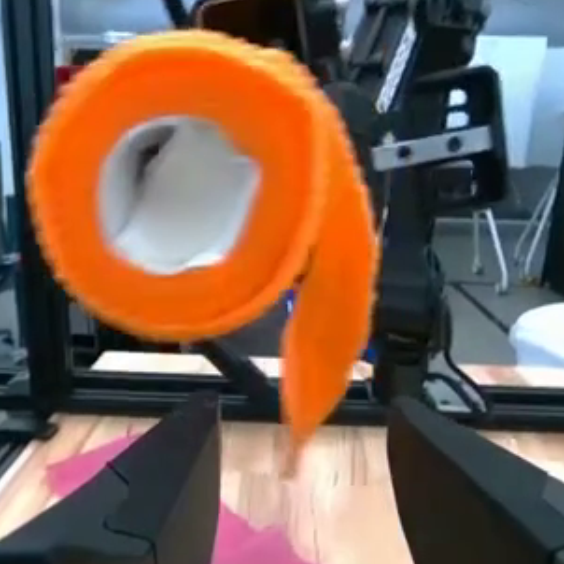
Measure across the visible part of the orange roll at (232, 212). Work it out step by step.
Physical size ≈ 5.8 cm
Edge pixels: (60, 98), (370, 303)
Size in pixels = √((370 − 60)² + (303 − 98)²) = 372 px
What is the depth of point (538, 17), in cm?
420.6
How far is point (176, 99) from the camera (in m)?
0.08
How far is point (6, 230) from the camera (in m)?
2.63
